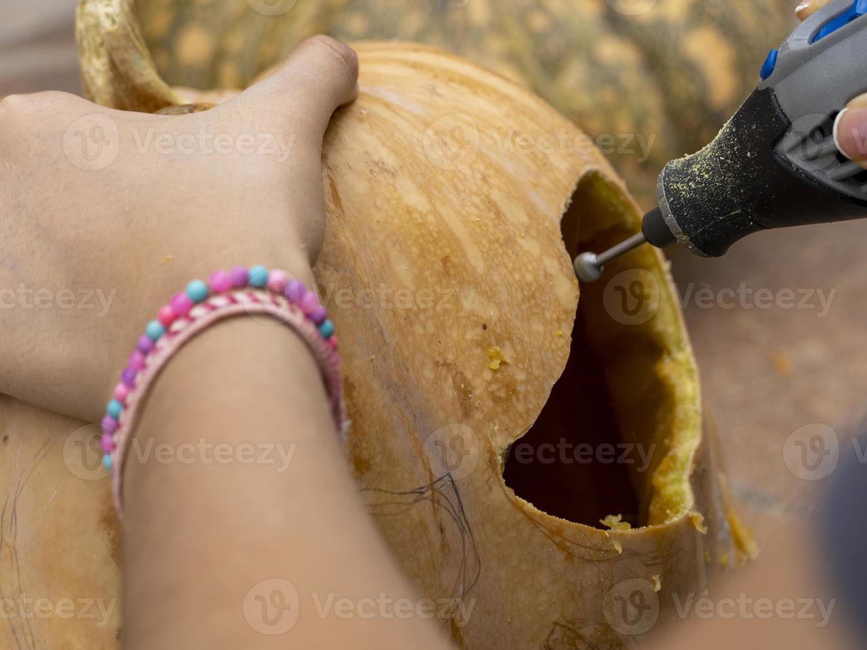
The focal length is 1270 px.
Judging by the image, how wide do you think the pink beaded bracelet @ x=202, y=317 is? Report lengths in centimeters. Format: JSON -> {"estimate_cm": 6.0}
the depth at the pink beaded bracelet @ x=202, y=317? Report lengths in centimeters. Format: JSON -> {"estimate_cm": 30.3}
